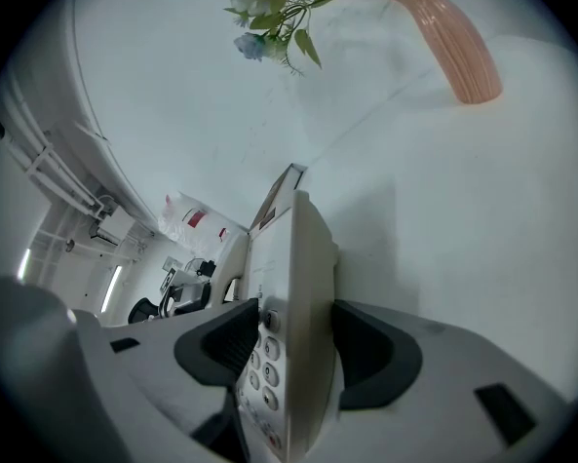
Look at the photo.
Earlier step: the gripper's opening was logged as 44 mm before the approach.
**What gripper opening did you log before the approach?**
44 mm

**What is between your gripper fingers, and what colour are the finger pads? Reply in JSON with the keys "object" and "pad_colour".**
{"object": "telephone", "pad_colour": "black"}

**Depth ordering question: pixel (403, 250) in front of pixel (166, 269) relative to the camera?**
Yes.

**Camera-to-pixel (251, 313) range?**
0.096m.

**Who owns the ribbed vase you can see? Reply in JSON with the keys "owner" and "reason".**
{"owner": null, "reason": "I can't tell who owns the vase from a photo"}

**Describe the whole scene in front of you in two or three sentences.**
A pale desk telephone with a keypad stands between my two dark-padded gripper fingers on a white surface. A ribbed pinkish vase, some flowers with green leaves and a clear plastic bag with red markings are also in view. The view is tilted, and a room with bright lights and some dark objects shows in the background.

**ok so the telephone located at (303, 250) and pixel (326, 168), which one is further away from the camera in this shot**
Pixel (326, 168).

